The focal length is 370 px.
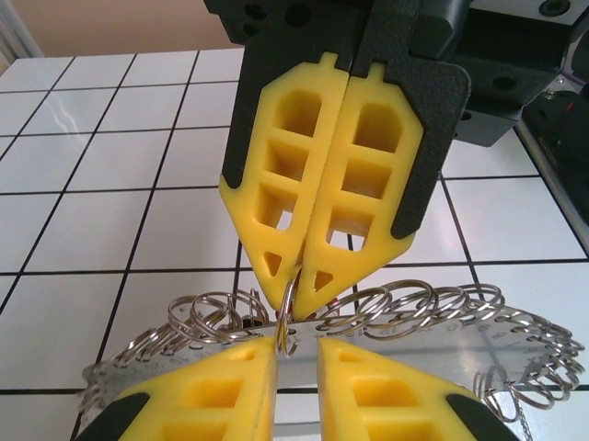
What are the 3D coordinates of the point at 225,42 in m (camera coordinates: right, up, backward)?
(-0.113, 0.300, -0.603)

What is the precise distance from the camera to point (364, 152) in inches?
3.39

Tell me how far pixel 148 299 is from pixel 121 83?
36.2 centimetres

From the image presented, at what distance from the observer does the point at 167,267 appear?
324mm

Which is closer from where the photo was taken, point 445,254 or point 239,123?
point 239,123

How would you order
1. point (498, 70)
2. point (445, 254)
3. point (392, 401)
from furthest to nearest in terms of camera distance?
1. point (445, 254)
2. point (498, 70)
3. point (392, 401)

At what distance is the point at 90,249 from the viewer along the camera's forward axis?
341 mm

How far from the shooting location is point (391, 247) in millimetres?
88

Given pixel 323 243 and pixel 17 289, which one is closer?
pixel 323 243

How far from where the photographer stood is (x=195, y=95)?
490 mm

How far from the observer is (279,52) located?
8.7cm

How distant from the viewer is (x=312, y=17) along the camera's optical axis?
86mm

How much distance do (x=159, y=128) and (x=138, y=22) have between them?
0.264 m

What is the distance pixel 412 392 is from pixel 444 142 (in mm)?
53

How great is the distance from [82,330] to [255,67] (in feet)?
0.944

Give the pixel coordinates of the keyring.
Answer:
[433,308]

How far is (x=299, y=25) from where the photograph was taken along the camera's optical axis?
9.2cm

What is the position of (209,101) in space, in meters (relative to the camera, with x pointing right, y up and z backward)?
(-0.110, 0.159, -0.477)
